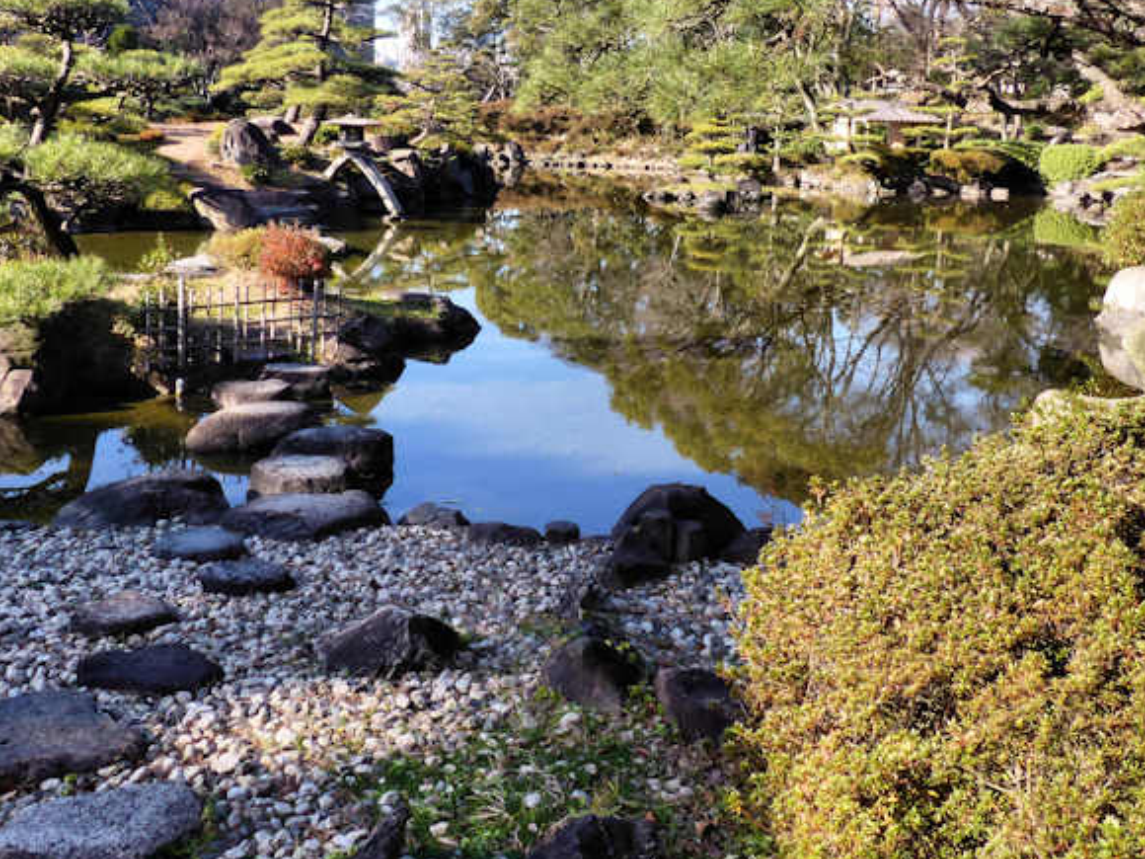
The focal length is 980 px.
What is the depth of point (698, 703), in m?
3.625
